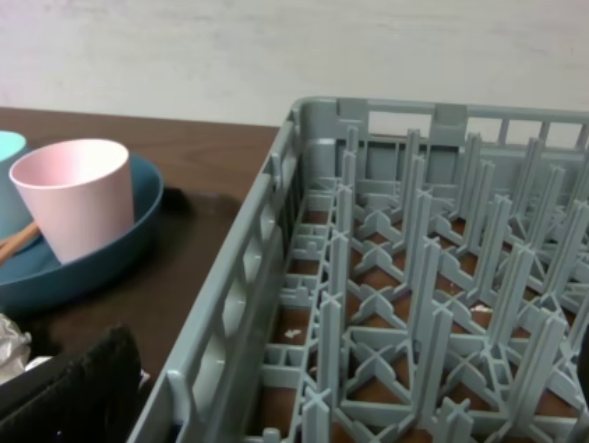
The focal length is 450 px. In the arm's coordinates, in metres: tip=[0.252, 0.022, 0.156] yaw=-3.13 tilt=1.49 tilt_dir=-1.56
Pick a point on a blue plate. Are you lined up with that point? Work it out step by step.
Blue plate: at (35, 282)
Spot straight below the gripper: below the image
Error right in the image ≈ -0.196 m
Error up in the image ≈ 0.153 m
Image right, in the arm's axes = (cos(yaw), sin(yaw)) = (cos(-3.13), sin(-3.13)) = (-1.000, -0.012)
Image up, in the arm's axes = (-sin(yaw), cos(yaw)) = (0.012, -1.000)
Move = error right * image right + error up * image up = -0.196 * (-1.000, -0.012) + 0.153 * (0.012, -1.000) = (0.198, -0.151) m
New position = tip + move = (0.252, 0.022) + (0.198, -0.151) = (0.450, -0.129) m
Length of the move = sqrt(0.198^2 + (-0.151)^2) = 0.249 m
Lined up (within 0.02 m)? 0.249 >= 0.02, so no
